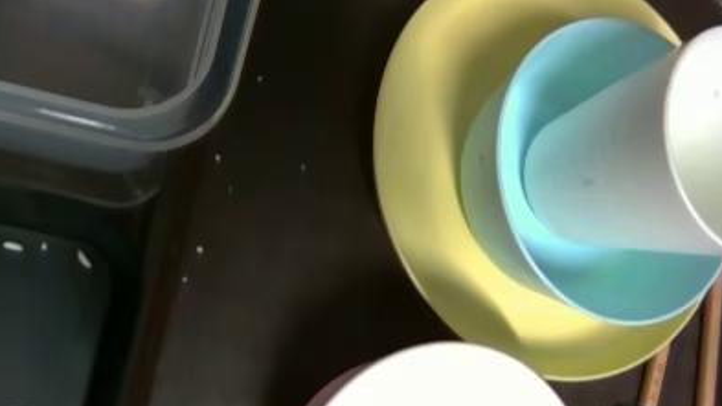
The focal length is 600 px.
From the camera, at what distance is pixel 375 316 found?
24.3cm

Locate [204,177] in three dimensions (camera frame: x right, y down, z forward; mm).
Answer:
(-60, -10, 224)

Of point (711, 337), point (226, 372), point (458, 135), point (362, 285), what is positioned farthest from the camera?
point (711, 337)

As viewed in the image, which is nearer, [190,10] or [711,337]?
[190,10]

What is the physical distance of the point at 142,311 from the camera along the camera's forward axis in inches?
8.08

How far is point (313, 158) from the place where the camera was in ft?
0.80

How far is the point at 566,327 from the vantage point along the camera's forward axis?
270 millimetres

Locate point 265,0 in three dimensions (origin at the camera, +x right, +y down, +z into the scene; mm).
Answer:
(-40, -82, 244)

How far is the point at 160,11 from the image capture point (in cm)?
22.5

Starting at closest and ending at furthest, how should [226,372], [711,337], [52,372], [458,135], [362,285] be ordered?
1. [52,372]
2. [226,372]
3. [362,285]
4. [458,135]
5. [711,337]

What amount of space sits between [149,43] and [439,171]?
12.7 centimetres

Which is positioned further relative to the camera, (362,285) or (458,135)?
(458,135)

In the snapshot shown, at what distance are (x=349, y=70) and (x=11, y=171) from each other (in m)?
0.14

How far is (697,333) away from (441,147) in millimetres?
168

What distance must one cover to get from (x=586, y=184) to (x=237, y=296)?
13.8 cm

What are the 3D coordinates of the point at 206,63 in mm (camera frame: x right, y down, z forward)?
(-34, -30, 128)

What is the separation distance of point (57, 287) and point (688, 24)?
1.095 ft

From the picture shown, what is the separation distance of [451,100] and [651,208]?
94 mm

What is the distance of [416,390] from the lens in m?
0.23

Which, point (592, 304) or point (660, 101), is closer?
point (660, 101)

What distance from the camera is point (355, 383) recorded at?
0.607 ft

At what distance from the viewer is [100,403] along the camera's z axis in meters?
0.20

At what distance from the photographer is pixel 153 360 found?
20.7cm
